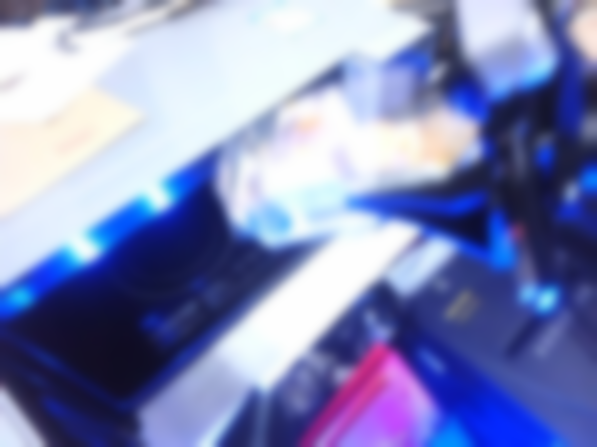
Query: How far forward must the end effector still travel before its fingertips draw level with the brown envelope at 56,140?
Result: Approximately 26.3 cm.
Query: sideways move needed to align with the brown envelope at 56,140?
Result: 19.2 cm to the left.
